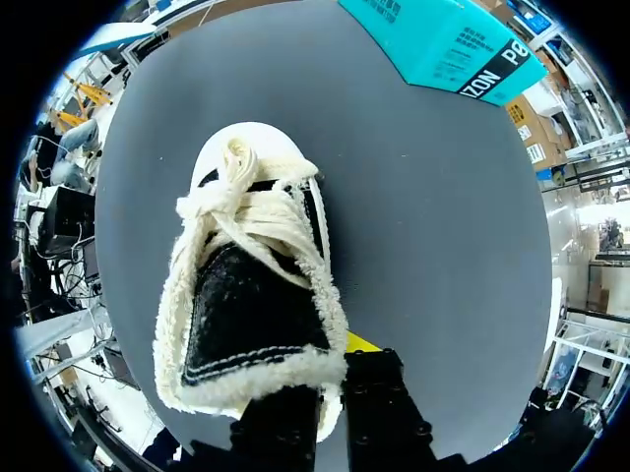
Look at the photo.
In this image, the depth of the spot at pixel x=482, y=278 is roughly 7.5 in.
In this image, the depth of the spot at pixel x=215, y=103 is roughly 6.3 in.
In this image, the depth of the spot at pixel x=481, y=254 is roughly 7.5 in.
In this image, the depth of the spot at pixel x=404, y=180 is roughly 7.1 in.
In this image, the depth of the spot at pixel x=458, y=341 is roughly 7.4 in.
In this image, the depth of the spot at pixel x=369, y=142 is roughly 7.0 in.
